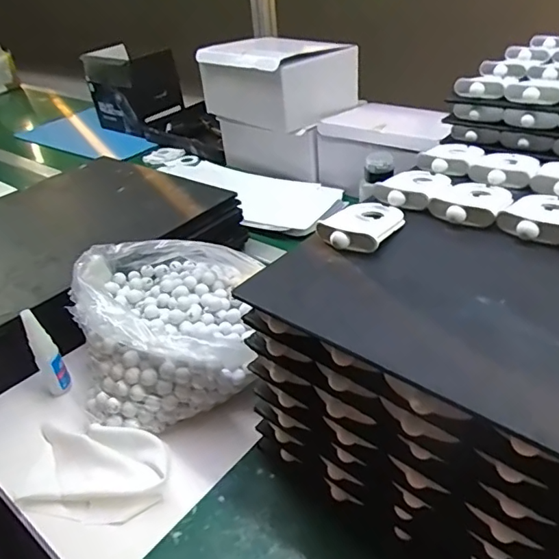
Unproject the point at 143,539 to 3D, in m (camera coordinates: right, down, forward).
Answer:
(-0.115, 0.220, 0.424)

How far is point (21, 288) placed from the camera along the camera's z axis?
59.9 centimetres

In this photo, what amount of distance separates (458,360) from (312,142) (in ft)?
2.292

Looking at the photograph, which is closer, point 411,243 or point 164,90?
point 411,243

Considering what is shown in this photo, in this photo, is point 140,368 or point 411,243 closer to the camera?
point 411,243

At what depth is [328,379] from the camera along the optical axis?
36.3cm

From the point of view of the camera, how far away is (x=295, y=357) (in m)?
0.389

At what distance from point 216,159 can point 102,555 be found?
903mm

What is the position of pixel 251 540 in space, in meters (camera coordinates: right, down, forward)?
(-0.024, 0.217, 0.415)

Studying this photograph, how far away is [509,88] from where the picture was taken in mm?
551

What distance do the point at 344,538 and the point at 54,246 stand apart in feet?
1.716

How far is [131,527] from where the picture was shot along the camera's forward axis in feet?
1.412

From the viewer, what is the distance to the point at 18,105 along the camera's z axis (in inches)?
71.50

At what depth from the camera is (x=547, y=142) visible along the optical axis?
1.827 feet

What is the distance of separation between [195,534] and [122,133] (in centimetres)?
127.1

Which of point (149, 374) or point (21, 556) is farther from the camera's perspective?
point (21, 556)

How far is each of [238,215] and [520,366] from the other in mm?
573

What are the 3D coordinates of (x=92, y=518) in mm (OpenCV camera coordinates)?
(-164, 208, 437)

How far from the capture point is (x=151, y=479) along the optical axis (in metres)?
0.447

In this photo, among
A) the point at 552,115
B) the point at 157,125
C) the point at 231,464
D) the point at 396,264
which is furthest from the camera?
the point at 157,125

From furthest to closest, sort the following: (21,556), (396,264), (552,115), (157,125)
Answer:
(157,125) → (21,556) → (552,115) → (396,264)

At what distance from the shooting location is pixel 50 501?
1.462ft

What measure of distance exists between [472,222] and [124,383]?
359 mm
